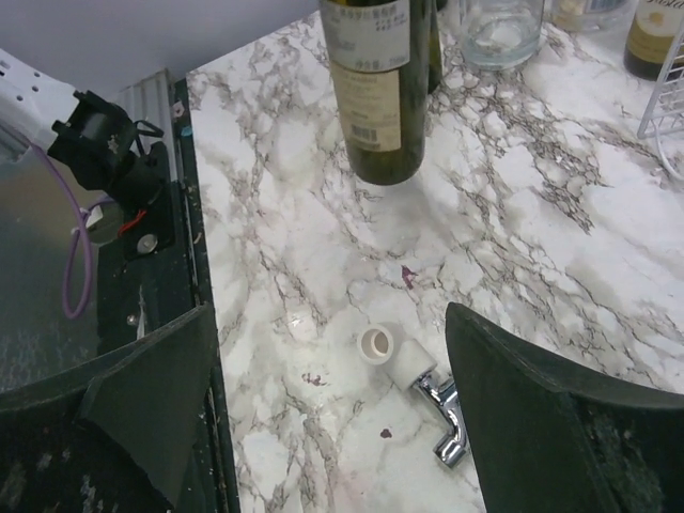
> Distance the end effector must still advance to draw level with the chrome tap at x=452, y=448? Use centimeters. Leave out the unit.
1.3
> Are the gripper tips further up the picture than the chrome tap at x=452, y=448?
yes
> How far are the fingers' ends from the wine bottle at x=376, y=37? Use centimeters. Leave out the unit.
19.9
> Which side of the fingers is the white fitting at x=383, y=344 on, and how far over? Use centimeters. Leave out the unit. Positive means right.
3.7
